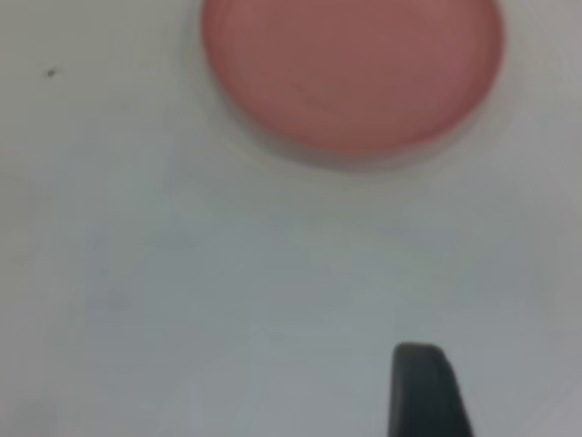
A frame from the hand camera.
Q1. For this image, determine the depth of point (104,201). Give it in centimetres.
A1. Approximately 47.3 centimetres.

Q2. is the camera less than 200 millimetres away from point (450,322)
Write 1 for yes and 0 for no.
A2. 0

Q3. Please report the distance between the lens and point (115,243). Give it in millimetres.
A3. Approximately 461 millimetres.

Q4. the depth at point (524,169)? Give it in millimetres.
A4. Approximately 491 millimetres.

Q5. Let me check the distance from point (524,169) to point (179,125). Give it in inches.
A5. Approximately 8.7 inches.

